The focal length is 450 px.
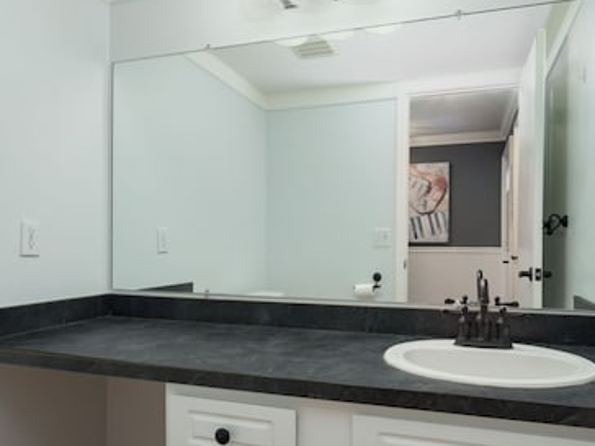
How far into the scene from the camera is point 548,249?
4.66ft

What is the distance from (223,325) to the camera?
1718 mm

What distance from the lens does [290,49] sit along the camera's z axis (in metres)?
1.74

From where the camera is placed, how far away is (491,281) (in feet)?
4.72

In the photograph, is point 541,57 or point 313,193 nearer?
point 541,57

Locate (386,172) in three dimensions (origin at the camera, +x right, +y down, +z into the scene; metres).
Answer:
(0.32, -0.18, 1.62)

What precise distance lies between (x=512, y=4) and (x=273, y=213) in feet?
3.48

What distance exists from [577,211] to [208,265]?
1341mm

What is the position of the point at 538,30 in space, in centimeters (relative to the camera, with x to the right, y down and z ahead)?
(76, -60, 144)

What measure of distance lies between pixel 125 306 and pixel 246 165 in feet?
2.56

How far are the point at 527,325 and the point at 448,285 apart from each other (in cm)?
27

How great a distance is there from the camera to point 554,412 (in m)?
0.83

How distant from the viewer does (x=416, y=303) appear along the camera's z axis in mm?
1517

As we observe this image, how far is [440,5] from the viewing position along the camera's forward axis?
4.99 feet

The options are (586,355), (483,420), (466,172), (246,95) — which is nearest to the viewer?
(483,420)

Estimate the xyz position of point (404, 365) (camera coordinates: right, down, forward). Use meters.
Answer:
(0.27, 0.36, 1.11)

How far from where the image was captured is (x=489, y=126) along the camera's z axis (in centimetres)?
153

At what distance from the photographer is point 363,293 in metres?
1.61

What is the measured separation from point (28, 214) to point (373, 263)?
47.4 inches

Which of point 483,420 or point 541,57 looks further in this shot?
point 541,57

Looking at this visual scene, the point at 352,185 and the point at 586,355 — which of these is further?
the point at 352,185

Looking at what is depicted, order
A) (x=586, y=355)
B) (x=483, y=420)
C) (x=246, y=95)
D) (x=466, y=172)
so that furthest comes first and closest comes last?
(x=246, y=95) → (x=466, y=172) → (x=586, y=355) → (x=483, y=420)

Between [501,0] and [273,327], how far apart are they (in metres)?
1.34
